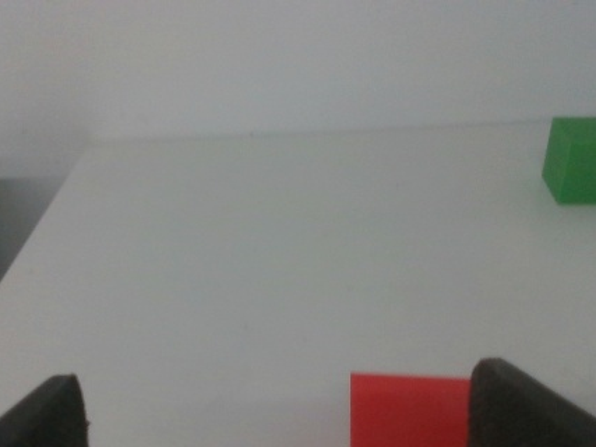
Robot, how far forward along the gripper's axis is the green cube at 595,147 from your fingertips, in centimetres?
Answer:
34.9 centimetres
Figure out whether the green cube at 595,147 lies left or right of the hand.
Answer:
Right
